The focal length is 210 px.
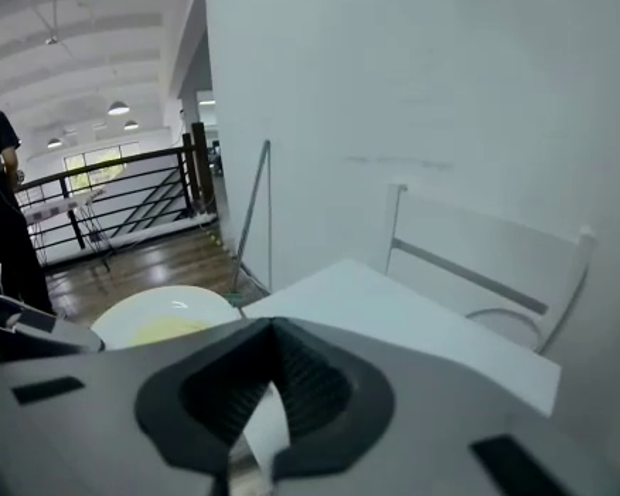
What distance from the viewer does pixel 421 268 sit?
42.2 cm

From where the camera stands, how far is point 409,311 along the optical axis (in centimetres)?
35.6

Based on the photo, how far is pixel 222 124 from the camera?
1.115 metres

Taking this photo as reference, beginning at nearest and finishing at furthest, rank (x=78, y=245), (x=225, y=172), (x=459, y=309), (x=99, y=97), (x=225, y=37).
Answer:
(x=459, y=309)
(x=225, y=37)
(x=225, y=172)
(x=78, y=245)
(x=99, y=97)

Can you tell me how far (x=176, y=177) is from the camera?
2.177m

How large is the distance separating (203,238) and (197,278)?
0.726 m

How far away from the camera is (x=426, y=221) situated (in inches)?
15.00

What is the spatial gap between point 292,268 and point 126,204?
7.568 feet

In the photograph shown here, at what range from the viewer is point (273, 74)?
0.588 meters

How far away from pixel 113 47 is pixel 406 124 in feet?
18.404

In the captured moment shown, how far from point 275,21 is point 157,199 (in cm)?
245.2

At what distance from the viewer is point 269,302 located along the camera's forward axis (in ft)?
1.256

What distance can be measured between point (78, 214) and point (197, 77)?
8.487 ft

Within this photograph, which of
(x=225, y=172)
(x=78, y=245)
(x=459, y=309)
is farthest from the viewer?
(x=78, y=245)

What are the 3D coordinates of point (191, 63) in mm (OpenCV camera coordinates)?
(-1438, -2305, 1810)

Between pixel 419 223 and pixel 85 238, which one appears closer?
pixel 419 223

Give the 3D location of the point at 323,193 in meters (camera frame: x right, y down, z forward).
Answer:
(0.042, -0.159, 0.620)

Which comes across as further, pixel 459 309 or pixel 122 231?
pixel 122 231

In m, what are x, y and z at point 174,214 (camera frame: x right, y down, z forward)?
(-1.716, -0.382, 2.372)

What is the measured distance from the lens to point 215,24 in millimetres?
773

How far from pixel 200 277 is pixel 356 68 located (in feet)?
5.521

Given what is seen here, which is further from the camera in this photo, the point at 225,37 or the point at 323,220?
the point at 225,37

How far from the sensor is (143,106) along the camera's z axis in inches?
139.34
